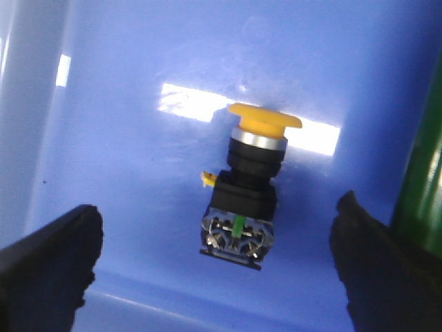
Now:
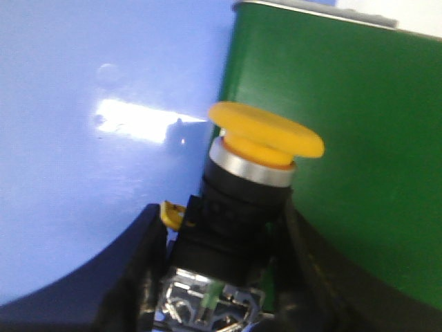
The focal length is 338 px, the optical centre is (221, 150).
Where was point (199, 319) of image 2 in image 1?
moved
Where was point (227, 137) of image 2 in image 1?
moved
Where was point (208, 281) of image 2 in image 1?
moved
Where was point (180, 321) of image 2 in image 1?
moved
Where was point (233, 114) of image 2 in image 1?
moved
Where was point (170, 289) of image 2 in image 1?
moved
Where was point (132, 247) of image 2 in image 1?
on the gripper
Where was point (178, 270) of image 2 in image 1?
moved
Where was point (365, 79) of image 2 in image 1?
out of view
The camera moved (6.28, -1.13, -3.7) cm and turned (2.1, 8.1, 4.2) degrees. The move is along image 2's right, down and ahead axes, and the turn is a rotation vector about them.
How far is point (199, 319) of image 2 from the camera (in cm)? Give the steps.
Match in image 1: it moved, so can't triangulate
Depth: about 11.3 cm
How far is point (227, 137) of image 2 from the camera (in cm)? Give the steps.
Match in image 1: it moved, so can't triangulate
Depth: about 11.4 cm
